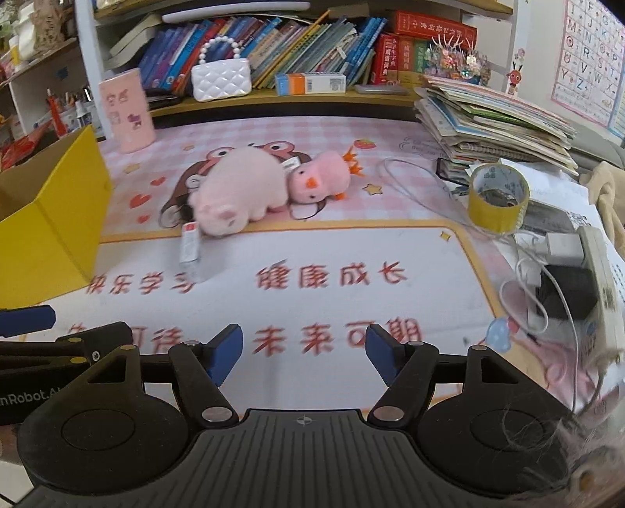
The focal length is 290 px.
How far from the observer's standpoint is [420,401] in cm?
6.0

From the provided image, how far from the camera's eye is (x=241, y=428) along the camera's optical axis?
5.2 centimetres

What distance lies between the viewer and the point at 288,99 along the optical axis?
1.774ft

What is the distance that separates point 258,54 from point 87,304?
58.1 cm

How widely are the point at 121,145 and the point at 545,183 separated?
0.77 metres

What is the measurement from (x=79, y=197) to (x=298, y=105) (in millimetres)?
471

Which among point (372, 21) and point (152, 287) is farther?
point (372, 21)

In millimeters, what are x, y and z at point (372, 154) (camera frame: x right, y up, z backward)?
(111, 167, -431)

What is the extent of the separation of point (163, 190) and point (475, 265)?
411mm

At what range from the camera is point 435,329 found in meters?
0.23

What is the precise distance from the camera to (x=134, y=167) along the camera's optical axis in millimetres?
437

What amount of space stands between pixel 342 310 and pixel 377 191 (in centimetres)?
18.6

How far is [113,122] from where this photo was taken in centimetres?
42.9

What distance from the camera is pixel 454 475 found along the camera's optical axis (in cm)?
3.6

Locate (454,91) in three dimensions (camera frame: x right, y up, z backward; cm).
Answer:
(23.9, 26.5, -35.8)

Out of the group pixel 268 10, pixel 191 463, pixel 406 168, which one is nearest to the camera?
pixel 191 463

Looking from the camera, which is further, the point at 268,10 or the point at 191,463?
the point at 268,10

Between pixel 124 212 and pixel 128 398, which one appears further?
pixel 124 212

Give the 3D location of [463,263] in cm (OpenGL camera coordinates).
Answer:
(16.9, -0.4, -27.3)

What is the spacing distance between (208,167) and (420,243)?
1.036ft

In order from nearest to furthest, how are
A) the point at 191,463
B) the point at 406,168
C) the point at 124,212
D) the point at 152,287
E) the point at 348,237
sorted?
the point at 191,463, the point at 152,287, the point at 348,237, the point at 124,212, the point at 406,168

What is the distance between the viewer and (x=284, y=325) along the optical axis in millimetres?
233

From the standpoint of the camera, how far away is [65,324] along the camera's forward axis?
225 mm
